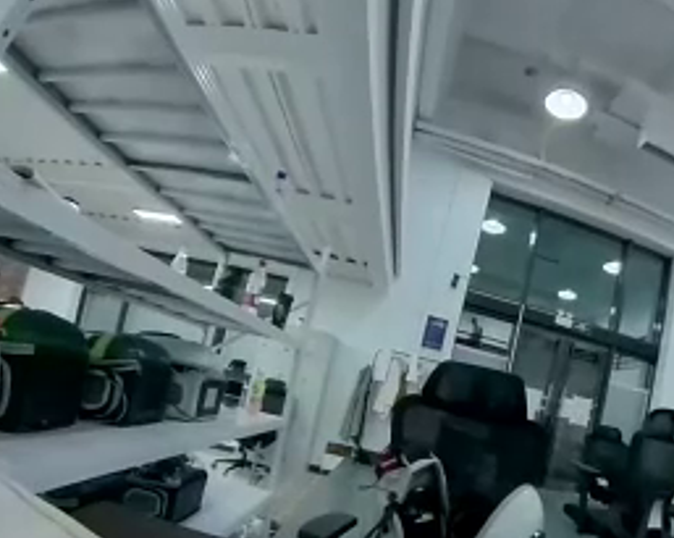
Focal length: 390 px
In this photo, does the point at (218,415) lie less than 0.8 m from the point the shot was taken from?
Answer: No.
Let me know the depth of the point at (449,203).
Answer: Roughly 5.85 m.
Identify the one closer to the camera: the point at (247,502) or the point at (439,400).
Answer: The point at (439,400).
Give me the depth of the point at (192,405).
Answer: Roughly 1.42 m.
